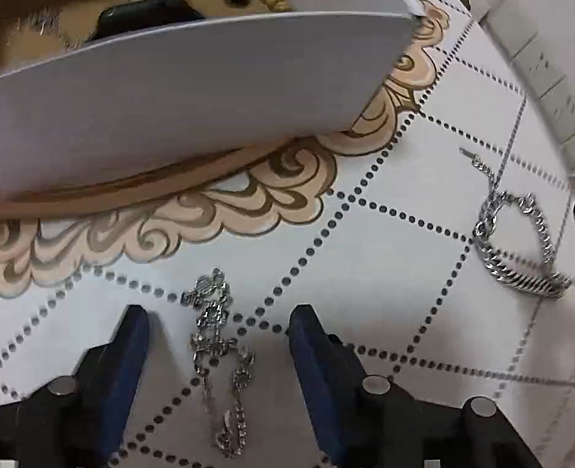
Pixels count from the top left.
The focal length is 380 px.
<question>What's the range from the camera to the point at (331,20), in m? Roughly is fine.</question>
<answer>0.09 metres</answer>
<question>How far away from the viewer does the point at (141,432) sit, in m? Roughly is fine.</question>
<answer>0.11 metres</answer>
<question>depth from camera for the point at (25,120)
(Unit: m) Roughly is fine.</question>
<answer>0.08 metres</answer>
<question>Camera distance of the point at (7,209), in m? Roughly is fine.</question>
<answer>0.12 metres</answer>
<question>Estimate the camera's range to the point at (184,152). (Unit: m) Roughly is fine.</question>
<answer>0.13 metres</answer>
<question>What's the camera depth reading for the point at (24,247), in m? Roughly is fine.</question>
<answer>0.12 metres</answer>
